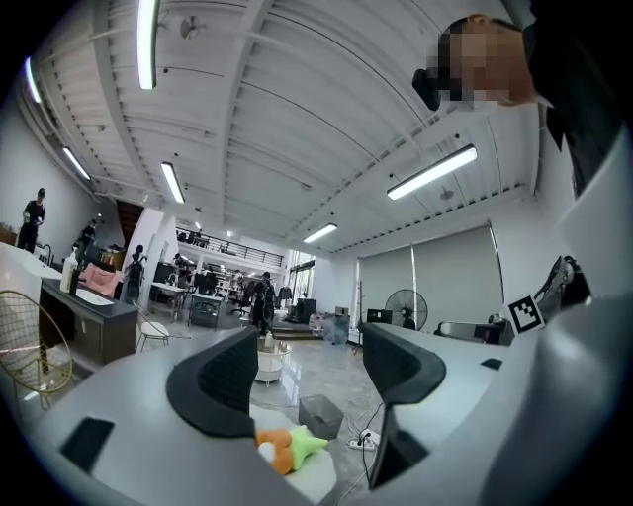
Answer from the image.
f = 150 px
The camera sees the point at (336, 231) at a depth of 3.76m.
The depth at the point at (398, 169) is 1.71m.
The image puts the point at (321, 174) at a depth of 2.04m.
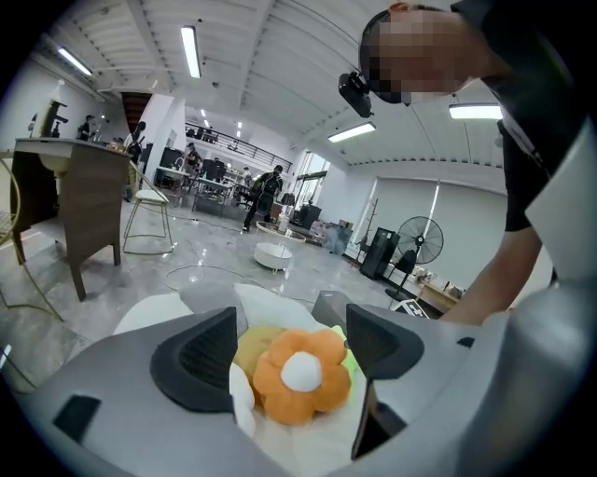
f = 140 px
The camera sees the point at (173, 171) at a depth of 2.31m.
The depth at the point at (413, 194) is 2.61m.
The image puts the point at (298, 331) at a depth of 0.45m.
